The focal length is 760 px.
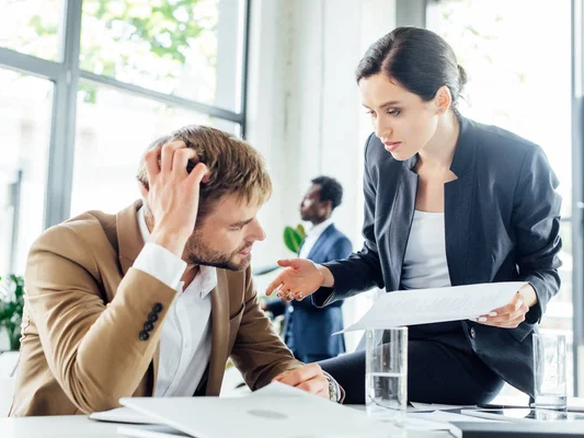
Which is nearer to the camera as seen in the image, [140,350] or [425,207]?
[140,350]

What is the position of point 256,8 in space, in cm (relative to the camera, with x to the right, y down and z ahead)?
(-27, -162, 580)

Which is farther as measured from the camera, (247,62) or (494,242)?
(247,62)

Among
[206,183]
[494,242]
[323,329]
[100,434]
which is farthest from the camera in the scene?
[323,329]

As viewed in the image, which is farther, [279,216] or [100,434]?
[279,216]

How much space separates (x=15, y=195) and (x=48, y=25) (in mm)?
1047

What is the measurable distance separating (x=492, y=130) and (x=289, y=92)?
4.21 metres

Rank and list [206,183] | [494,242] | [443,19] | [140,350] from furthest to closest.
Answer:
[443,19] > [494,242] > [206,183] > [140,350]

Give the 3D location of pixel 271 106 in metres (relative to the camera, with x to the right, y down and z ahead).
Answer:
(-0.16, -0.86, 5.78)

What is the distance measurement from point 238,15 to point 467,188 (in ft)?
14.8

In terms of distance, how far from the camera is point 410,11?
550 cm

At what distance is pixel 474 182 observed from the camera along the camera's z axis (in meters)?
1.68

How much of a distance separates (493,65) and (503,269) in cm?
363

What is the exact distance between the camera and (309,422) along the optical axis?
86 centimetres

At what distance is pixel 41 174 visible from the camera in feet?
14.6

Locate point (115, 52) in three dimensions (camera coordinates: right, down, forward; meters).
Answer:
(-1.15, -1.09, 4.92)

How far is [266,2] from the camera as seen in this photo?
579cm

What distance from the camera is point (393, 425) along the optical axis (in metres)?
0.95

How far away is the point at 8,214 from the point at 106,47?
1282 mm

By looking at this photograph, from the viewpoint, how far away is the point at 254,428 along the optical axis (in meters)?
0.79

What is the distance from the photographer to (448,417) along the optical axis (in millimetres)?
1093

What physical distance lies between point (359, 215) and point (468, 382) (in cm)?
365

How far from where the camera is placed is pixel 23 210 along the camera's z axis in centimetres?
436
